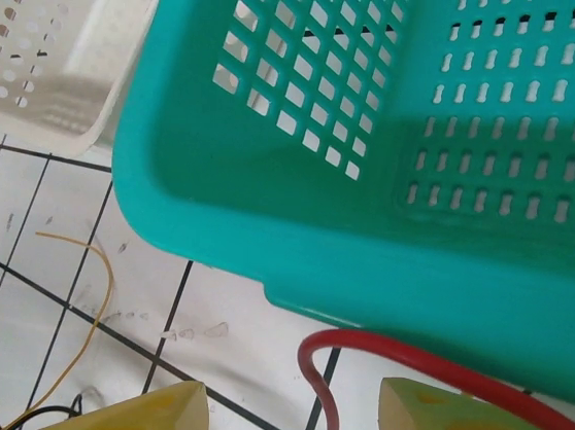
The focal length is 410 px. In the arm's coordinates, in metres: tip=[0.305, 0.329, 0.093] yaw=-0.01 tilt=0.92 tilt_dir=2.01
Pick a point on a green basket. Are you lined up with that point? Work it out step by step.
Green basket: pixel (265, 257)
Spot straight below the gripper: (396, 396)
Error right in the picture: about 0.010 m (measured parallel to the ground, though from here the point appears left of the landing spot)
Error up in the picture: about 0.026 m
Picture right, in the arm's axes = (cos(yaw), sin(yaw)) = (cos(-0.01), sin(-0.01)) = (1.000, -0.010)
Picture up, in the arm's axes = (-sin(yaw), cos(yaw)) = (0.010, 1.000)
Move = error right * picture right + error up * picture up = 0.010 * (1.000, -0.010) + 0.026 * (0.010, 1.000) = (0.010, 0.026) m
Goal = tip + move = (0.305, 0.329) + (0.010, 0.026) = (0.315, 0.355) m
Distance to move = sqrt(0.010^2 + 0.026^2) = 0.028 m
Lined up (within 0.02 m)? 0.028 >= 0.02, so no
